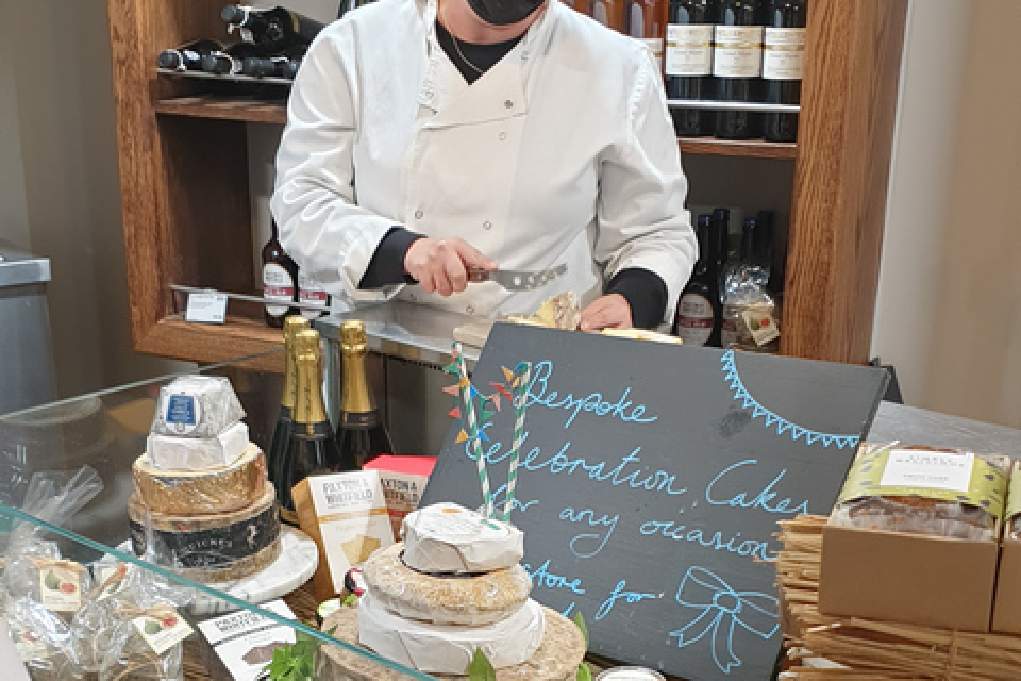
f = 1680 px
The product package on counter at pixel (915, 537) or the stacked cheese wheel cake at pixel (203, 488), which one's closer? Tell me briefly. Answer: Closer: the product package on counter
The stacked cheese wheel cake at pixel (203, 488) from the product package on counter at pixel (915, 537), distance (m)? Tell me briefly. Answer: They're about 0.90 m apart.
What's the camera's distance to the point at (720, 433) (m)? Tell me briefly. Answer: 2.13 m or so.
